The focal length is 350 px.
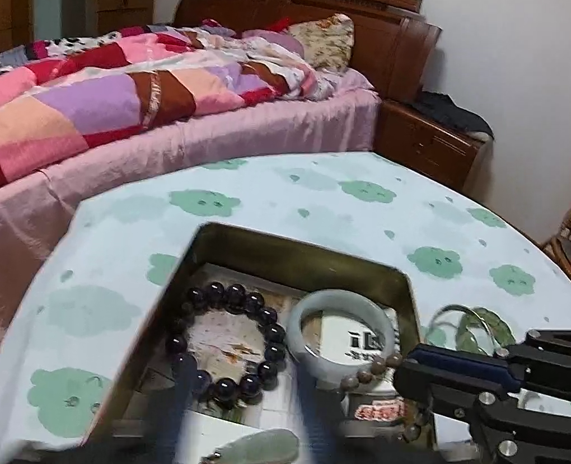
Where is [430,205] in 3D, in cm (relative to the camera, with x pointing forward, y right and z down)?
(40.4, 18.1, -3.7)

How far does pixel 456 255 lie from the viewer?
0.333m

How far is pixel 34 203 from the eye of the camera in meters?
0.563

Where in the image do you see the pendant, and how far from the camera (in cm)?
(266, 445), 14.4 cm

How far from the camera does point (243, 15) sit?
1979 millimetres

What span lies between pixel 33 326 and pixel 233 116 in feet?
3.031

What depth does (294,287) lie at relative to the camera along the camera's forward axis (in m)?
0.251

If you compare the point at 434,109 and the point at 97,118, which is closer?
the point at 97,118

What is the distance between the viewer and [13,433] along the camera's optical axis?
0.115 m

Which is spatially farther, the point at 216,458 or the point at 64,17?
the point at 64,17

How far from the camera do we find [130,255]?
242 millimetres

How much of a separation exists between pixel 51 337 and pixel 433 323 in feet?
0.914

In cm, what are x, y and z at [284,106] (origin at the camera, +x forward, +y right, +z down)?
(117.3, 0.6, -44.6)

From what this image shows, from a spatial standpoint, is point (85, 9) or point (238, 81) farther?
point (85, 9)

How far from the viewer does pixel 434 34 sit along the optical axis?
1.424 meters

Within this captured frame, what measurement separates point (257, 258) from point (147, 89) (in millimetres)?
769

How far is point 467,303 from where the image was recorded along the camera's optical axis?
28.1cm

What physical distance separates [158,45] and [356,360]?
1275 millimetres
